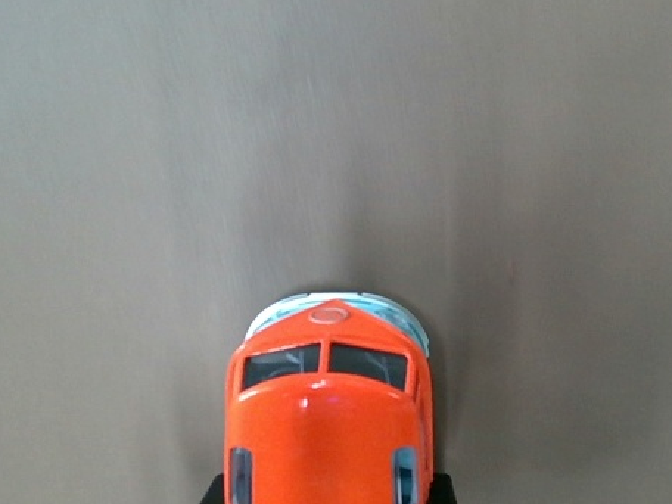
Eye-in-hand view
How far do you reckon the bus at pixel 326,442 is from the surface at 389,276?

55 millimeters

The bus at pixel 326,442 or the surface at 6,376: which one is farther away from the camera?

the surface at 6,376

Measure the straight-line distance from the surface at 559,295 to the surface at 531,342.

15 millimeters

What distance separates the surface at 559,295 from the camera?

153 millimeters

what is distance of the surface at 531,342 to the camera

154 millimeters

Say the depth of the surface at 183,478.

163 millimeters

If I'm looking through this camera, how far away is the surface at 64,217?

158 millimeters

